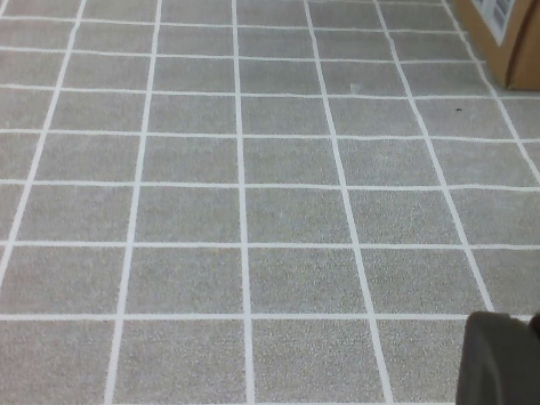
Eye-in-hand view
[INFO] point (x=46, y=112) depth (centimetres): 35.9
[INFO] sensor-to-point (x=9, y=261) distance (centimetres): 28.0
[INFO] straight-line distance point (x=128, y=84) to point (x=530, y=359) (centimetres): 32.5
[INFO] est. distance point (x=9, y=261) to point (x=46, y=112) (centimetres): 10.6
